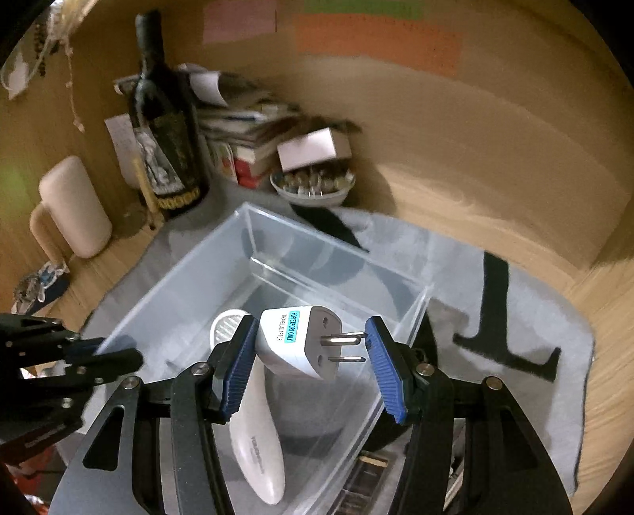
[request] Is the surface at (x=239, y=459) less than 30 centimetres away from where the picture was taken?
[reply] yes
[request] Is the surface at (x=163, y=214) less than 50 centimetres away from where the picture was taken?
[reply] yes
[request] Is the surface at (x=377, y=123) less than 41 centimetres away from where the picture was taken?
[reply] yes
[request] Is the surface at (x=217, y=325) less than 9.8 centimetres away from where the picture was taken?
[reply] no
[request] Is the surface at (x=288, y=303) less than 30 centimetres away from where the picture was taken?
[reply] yes
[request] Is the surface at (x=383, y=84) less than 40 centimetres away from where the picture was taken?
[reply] yes
